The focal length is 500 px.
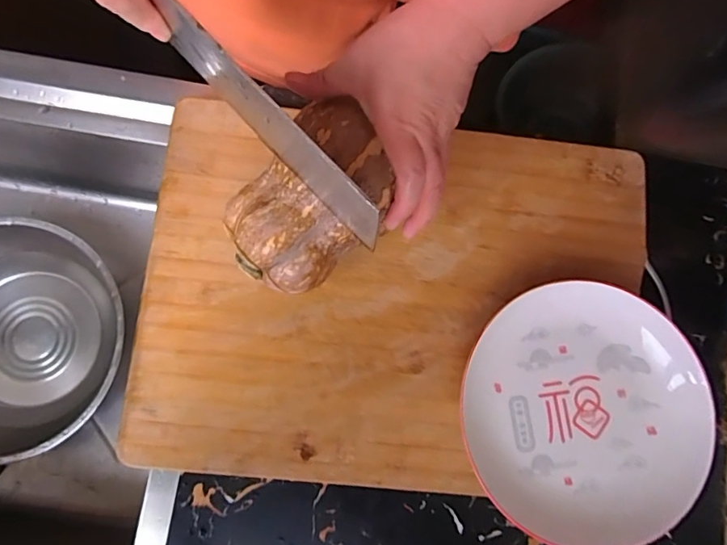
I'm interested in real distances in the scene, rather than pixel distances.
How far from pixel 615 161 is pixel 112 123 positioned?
1.556ft

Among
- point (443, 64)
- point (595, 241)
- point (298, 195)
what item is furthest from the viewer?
point (595, 241)

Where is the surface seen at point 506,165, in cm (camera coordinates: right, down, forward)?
(13.1, -9.8, 46.2)

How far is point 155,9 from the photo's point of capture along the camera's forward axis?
0.26 m

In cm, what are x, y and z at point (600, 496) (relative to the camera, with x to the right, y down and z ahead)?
(18.4, 17.4, 39.1)

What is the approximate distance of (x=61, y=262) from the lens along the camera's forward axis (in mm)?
617

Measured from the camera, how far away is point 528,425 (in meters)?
0.41

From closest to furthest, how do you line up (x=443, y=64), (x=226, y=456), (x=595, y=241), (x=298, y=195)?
(x=443, y=64) < (x=298, y=195) < (x=226, y=456) < (x=595, y=241)

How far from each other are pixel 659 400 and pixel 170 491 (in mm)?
413

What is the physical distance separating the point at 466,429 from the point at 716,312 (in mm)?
278

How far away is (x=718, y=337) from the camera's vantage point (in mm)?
469

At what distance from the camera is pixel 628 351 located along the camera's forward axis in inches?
16.70

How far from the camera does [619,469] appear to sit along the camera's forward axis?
40.4 centimetres

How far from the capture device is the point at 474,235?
0.44 meters

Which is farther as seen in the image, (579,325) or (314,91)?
(579,325)

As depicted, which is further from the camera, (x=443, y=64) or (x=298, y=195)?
(x=298, y=195)

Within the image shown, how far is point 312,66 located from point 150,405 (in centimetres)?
31.0

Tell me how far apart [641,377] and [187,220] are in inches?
15.89

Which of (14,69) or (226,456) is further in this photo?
(14,69)

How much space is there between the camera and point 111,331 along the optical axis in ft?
2.04

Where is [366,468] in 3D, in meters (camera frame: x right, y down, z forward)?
(0.002, 0.157, 0.396)

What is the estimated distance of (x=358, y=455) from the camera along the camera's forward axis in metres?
0.40

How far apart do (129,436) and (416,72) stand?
34.1 centimetres
